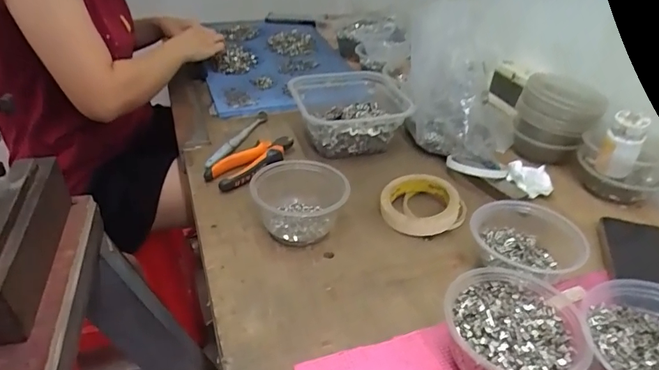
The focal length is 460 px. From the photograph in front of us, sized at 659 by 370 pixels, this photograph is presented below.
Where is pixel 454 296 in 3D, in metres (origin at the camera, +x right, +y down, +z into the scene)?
(0.112, 0.100, 0.409)

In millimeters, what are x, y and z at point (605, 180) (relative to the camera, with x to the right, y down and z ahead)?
(380, -6, 629)

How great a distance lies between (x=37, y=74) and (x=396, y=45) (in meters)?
0.660

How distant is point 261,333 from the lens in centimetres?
44.7

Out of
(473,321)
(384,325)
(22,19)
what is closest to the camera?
(473,321)

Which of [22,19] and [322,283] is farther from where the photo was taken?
[22,19]

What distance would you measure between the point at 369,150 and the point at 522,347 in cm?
39.7

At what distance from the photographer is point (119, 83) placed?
0.755 m

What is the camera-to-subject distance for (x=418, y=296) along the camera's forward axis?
488mm

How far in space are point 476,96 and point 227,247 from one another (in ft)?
1.417

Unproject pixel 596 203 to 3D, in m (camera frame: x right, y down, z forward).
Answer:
(0.386, 0.027, 0.658)

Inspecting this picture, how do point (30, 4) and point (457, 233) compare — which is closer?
point (457, 233)

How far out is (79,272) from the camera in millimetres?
573

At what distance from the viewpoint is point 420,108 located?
0.710 metres

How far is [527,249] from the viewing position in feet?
1.677

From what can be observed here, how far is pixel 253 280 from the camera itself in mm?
500

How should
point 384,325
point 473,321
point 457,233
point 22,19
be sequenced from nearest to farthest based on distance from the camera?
point 473,321 < point 384,325 < point 457,233 < point 22,19

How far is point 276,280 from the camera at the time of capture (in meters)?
0.501

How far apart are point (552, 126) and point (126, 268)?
0.689 meters

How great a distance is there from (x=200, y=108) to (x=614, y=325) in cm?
69.3

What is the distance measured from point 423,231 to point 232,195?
0.833 feet

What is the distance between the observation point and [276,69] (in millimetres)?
935

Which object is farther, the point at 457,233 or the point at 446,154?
the point at 446,154
